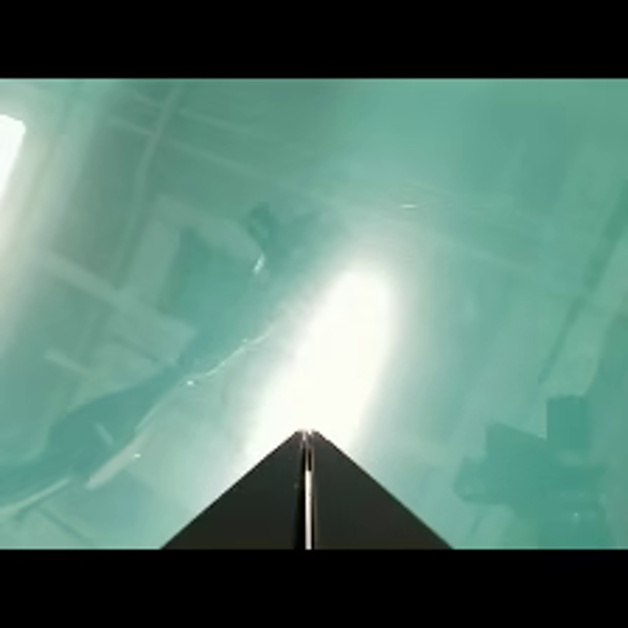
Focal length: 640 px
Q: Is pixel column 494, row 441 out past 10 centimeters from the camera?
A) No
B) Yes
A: B
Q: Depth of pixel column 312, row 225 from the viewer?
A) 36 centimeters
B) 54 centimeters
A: A
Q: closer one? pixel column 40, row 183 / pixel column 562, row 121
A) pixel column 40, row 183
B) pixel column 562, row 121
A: B
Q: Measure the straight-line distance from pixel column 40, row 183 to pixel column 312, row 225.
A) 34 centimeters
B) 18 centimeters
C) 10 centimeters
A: B
